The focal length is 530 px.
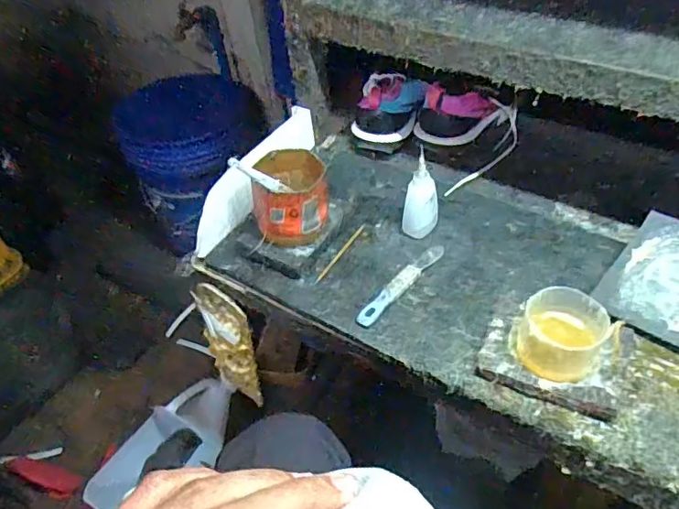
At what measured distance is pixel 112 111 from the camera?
3.610ft

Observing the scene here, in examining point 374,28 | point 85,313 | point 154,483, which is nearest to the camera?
point 154,483

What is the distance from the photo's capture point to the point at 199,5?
115.3 cm

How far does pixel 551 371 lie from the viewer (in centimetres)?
45.9

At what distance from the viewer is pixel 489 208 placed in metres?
0.622

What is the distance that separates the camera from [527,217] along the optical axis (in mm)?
606

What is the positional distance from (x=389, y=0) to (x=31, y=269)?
3.068ft

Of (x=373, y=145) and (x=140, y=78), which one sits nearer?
(x=373, y=145)

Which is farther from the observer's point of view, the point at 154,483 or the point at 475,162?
the point at 475,162

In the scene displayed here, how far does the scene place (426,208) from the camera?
0.584 m

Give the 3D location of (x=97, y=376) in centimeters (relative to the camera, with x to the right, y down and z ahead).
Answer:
(-55.8, 28.2, 122.3)

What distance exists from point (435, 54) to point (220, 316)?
0.376 meters

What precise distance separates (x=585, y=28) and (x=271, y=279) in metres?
0.399

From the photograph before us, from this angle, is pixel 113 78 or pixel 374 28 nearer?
pixel 374 28

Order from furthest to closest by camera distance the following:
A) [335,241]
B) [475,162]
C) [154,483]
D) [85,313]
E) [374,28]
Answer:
[85,313] > [475,162] > [335,241] > [374,28] > [154,483]

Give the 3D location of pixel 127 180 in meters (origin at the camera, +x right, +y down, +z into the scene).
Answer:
(-0.481, -0.167, 1.204)

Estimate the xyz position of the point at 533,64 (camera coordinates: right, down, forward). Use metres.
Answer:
(0.182, -0.177, 0.495)

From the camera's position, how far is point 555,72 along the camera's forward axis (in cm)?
49.0

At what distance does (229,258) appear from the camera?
604 mm

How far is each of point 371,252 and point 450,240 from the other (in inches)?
3.53

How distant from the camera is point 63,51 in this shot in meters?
0.983

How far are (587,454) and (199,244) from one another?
44.1 cm

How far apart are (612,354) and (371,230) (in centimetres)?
28.2
